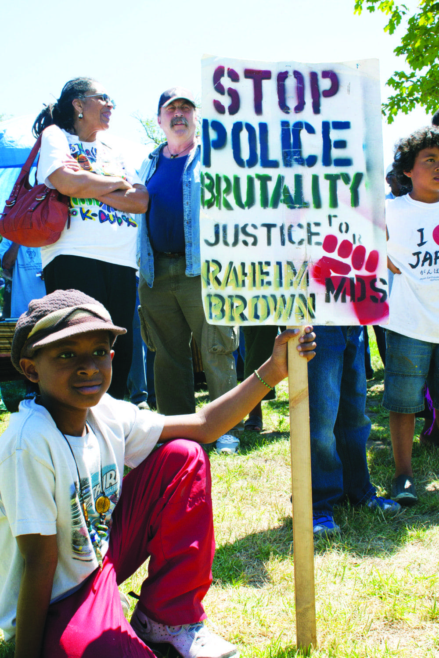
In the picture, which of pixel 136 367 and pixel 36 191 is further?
pixel 136 367

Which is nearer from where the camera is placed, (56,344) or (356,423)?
(56,344)

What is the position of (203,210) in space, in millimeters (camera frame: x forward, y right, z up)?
(1687, -50, 357)

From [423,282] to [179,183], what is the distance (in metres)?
1.48

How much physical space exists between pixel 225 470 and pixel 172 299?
1039mm

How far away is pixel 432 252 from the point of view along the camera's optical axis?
2.71m

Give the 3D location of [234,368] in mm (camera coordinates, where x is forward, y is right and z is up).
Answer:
(3479, 94, -247)

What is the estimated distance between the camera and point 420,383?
9.04 ft

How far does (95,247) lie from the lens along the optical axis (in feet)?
9.38

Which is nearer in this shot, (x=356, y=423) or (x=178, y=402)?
(x=356, y=423)

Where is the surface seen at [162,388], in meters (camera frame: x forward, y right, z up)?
(3.48, -0.36, -0.37)

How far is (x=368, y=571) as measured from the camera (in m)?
2.04

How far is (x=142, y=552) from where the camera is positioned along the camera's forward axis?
1.76 meters

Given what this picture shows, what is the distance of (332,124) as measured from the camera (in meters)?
1.72

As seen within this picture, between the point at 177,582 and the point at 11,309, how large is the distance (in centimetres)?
426

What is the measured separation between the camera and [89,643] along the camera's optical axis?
137 centimetres

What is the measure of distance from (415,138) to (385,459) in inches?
70.0

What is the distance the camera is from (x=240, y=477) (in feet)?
9.78

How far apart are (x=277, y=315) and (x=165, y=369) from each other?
6.01 ft

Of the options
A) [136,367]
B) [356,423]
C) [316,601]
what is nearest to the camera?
[316,601]

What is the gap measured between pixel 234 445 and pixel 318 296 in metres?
1.87

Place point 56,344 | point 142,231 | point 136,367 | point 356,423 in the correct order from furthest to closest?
point 136,367 → point 142,231 → point 356,423 → point 56,344

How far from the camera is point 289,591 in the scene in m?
1.94
